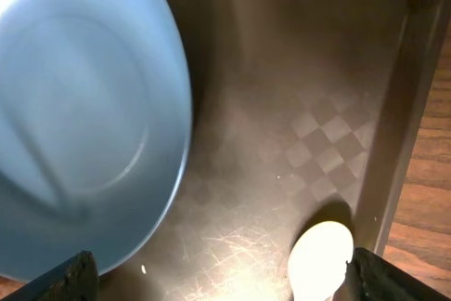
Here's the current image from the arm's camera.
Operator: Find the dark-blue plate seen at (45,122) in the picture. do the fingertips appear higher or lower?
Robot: Lower
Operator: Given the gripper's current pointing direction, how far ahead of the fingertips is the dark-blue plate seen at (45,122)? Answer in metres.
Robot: Approx. 0.129 metres
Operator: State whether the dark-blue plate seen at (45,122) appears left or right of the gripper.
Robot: Left
